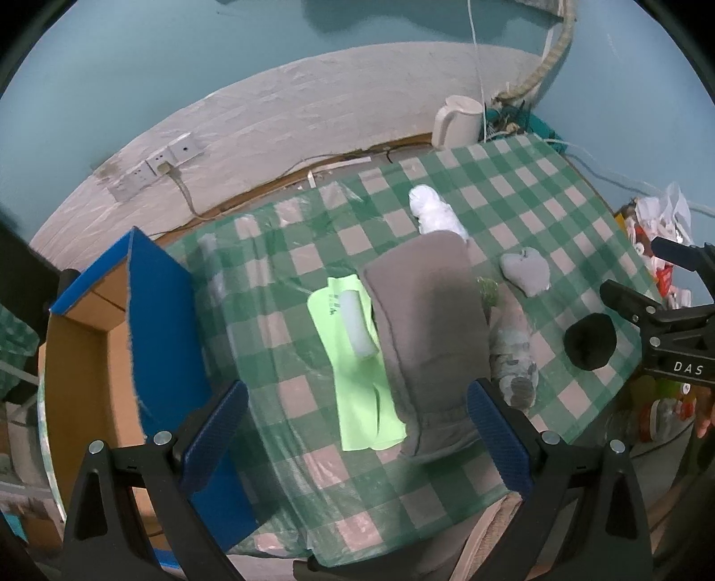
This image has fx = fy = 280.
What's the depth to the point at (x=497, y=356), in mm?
210 mm.
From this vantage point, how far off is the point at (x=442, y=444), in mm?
161 mm.
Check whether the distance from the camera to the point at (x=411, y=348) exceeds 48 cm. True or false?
False.
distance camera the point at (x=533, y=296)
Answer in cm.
27.1 cm.
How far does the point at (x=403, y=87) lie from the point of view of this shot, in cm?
66.8 cm.
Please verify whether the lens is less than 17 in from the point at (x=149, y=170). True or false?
False.
